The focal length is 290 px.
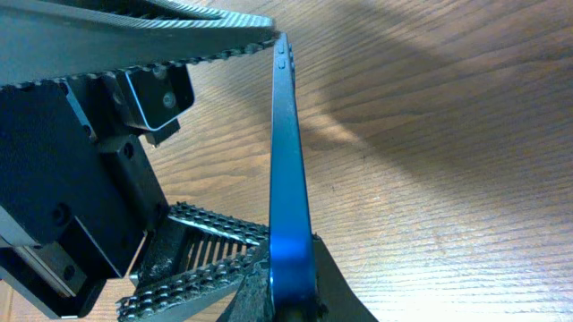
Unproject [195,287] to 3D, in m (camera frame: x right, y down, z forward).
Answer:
(-0.038, 0.056, 0.126)

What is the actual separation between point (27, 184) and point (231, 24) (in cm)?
7.7

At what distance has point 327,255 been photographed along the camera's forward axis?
8.1cm

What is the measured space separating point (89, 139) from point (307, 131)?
0.648 feet

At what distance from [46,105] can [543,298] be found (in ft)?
0.858

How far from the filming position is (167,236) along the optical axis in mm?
152

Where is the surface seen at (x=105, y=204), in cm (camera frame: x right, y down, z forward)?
(-7.5, 1.9, 12.1)

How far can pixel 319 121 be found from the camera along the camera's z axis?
0.279 metres

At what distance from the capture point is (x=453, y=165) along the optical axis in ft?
0.683

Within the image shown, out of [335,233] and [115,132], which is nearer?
[115,132]

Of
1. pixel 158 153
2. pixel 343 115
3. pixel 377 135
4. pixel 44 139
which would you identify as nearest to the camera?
pixel 44 139

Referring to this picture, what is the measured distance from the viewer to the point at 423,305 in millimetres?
201

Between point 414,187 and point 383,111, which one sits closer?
point 414,187

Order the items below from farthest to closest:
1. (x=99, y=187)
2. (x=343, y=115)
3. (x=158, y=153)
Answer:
(x=158, y=153) > (x=343, y=115) > (x=99, y=187)

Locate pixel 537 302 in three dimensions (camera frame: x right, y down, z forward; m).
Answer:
(0.150, 0.085, 0.170)

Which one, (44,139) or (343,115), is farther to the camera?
(343,115)

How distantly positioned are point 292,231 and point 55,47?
0.067 metres

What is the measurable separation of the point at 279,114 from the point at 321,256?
0.156ft

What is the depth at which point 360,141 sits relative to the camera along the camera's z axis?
9.89 inches

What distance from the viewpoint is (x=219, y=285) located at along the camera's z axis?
0.412 ft

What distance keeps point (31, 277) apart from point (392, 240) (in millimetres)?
210

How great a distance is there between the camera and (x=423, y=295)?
7.97 inches

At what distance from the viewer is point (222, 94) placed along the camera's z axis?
14.34 inches
